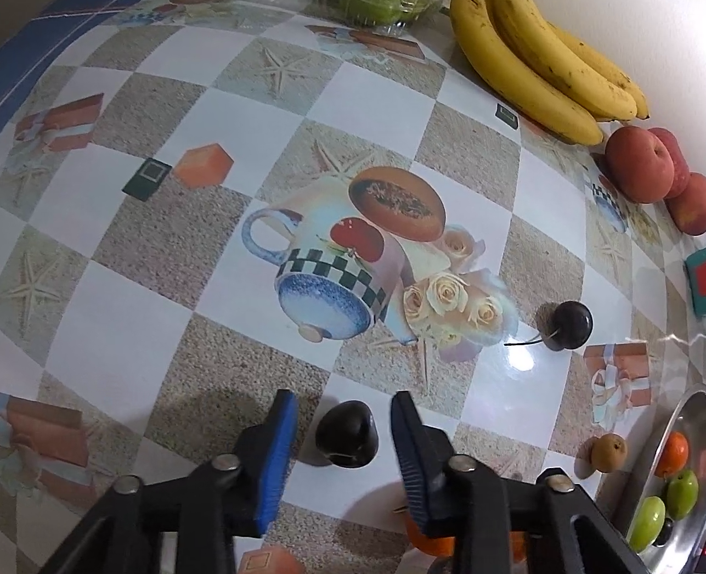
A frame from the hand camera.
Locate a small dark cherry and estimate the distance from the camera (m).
(347, 434), 0.116 metres
